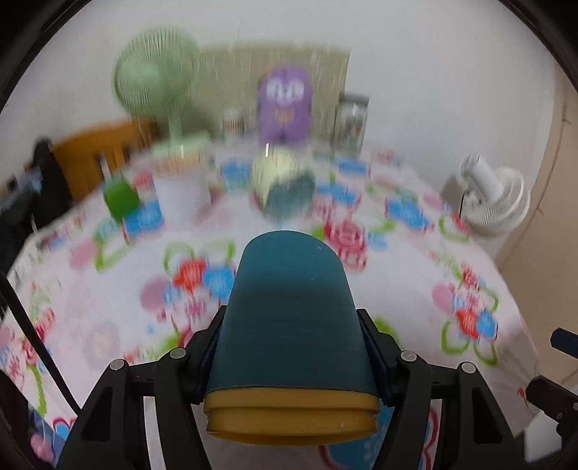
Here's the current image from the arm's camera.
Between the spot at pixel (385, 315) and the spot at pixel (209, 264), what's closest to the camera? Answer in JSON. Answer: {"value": "spot at pixel (385, 315)"}
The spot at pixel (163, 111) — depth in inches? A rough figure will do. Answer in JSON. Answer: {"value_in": 14}
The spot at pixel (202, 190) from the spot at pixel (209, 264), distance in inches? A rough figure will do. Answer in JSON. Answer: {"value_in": 4}
